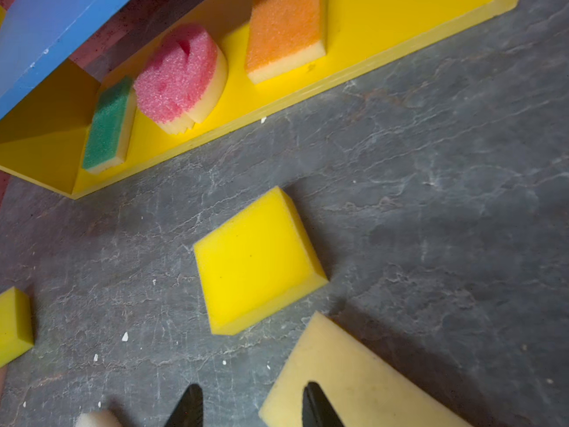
Q1. Would the tan sponge at (378, 410) be left of centre in a horizontally flipped copy of this image?
A1. yes

Q2. Moving the tan sponge at (378, 410) and the orange sponge at (287, 21) only sideways so that one eclipses the other as seen from the camera, which does the eclipsing, the orange sponge at (287, 21) or the tan sponge at (378, 410)?
A2. the tan sponge

Q3. From the camera's view, to sweep the tan sponge at (378, 410) away from the gripper, do you sweep to the left?
A3. no

Q4. If columns are counted from the image's left edge, is the round pink sponge at (172, 76)'s column number minus the orange sponge at (287, 21)'s positive or negative?
A4. negative

Q5. Scanning the camera image from right to left, does the round pink sponge at (172, 76) show up earlier than the gripper?
A5. no

Q6. If an ultrasonic sensor beside the lens pinged both, which echo would return first: the tan sponge at (378, 410) or the round pink sponge at (172, 76)?
A6. the tan sponge

